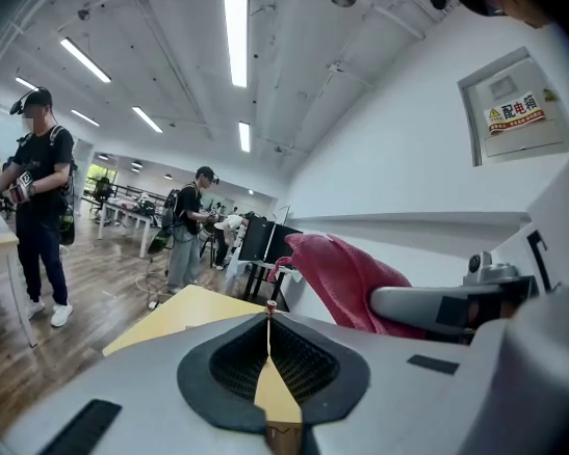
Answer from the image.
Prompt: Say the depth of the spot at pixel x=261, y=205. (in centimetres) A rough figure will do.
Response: 550cm

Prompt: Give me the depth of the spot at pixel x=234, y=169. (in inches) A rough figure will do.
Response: 186in

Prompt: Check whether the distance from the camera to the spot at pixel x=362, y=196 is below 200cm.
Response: yes

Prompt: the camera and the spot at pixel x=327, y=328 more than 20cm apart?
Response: no

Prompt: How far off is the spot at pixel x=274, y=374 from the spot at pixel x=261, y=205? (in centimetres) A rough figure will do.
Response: 530cm

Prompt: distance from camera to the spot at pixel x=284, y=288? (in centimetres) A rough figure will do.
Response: 270cm

